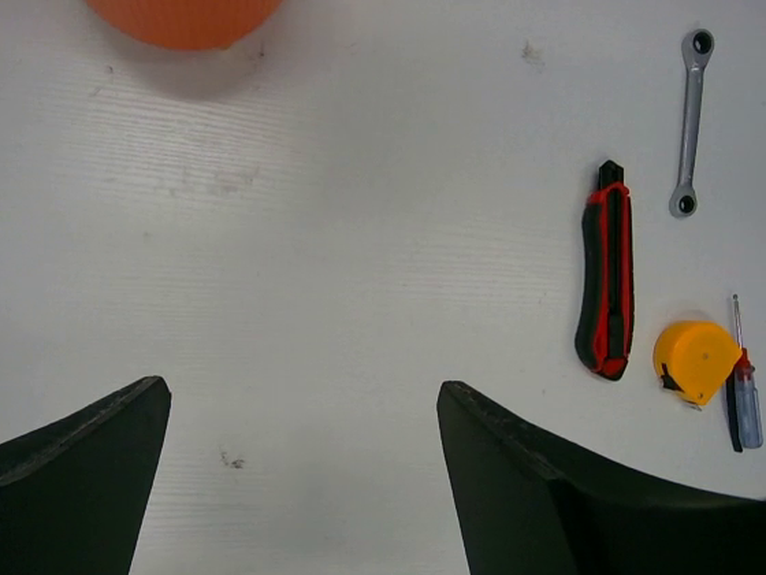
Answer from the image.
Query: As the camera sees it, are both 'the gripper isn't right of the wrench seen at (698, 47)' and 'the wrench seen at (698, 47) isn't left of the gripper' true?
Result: yes
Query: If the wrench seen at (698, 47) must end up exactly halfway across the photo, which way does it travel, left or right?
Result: left
